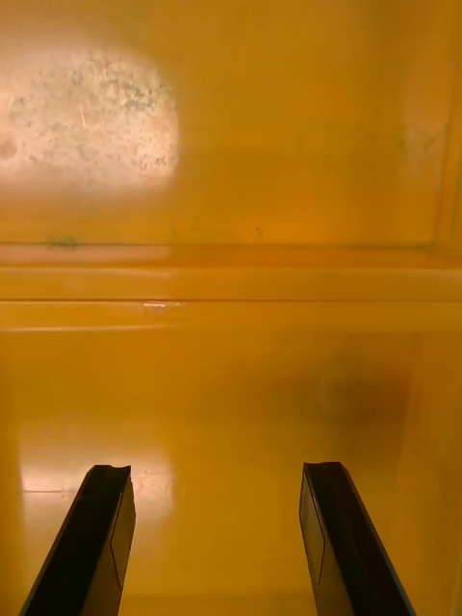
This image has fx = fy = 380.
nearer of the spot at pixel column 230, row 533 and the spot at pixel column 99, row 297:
spot at pixel column 99, row 297
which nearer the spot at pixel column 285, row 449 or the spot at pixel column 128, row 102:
spot at pixel column 128, row 102
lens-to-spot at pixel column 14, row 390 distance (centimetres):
25
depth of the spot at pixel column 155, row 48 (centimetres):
20
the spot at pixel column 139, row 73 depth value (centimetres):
21
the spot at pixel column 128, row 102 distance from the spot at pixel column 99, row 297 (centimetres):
12
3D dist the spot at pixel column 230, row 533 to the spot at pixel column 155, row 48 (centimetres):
32
